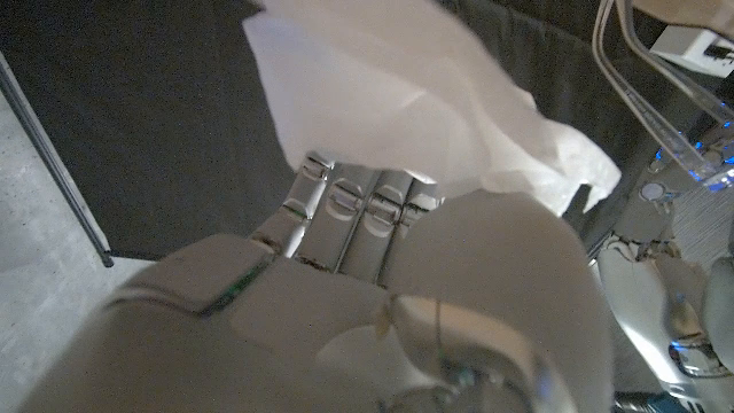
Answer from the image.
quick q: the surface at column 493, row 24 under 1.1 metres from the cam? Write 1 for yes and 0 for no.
1
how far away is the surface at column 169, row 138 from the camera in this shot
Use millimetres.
567 millimetres.
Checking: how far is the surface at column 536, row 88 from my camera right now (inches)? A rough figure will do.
22 inches.
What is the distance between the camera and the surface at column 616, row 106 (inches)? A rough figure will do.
23 inches.
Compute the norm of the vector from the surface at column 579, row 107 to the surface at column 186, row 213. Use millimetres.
1004 millimetres.
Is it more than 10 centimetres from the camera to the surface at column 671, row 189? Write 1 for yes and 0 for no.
1
